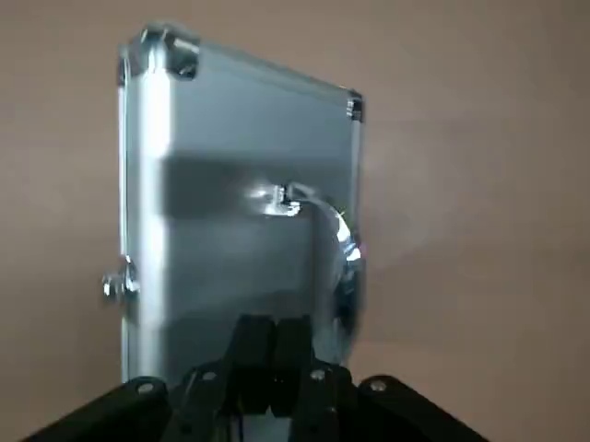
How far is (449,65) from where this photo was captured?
0.386 m

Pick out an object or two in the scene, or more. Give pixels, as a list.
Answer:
- handle [343, 249]
- ribbed lid [230, 249]

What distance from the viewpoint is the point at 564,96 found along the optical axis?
38.4 cm

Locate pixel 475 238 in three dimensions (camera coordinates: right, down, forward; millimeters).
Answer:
(202, 16, 404)

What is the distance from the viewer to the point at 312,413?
0.276ft

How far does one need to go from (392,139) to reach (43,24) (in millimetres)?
409

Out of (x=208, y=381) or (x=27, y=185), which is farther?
(x=27, y=185)

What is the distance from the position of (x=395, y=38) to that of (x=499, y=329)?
13.86 inches

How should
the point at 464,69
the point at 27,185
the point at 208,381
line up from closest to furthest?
1. the point at 208,381
2. the point at 464,69
3. the point at 27,185

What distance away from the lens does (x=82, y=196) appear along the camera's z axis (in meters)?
0.416

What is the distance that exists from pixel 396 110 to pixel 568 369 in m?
0.365

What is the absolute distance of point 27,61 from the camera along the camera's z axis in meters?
0.400

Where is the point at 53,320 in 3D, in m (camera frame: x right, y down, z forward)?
(-0.301, 0.119, 0.436)

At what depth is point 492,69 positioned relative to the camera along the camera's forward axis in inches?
15.14

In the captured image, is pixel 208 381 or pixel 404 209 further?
pixel 404 209

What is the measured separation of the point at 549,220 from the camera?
0.399 m

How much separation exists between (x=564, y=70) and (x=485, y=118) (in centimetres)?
9.6

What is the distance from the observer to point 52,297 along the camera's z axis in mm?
432
